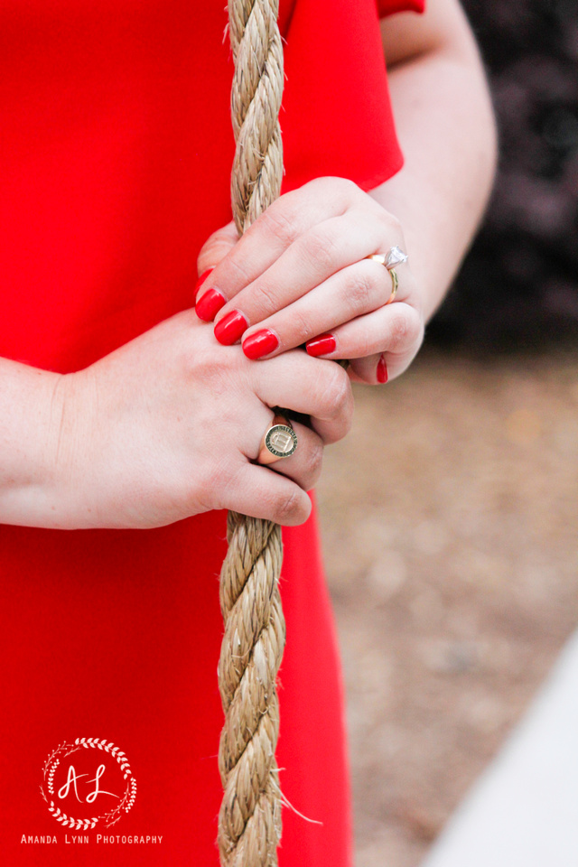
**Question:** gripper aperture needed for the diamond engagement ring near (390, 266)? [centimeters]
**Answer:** Best guess: 2.1 centimetres.

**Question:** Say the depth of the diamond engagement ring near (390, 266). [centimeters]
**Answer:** I'd estimate 51.1 centimetres.

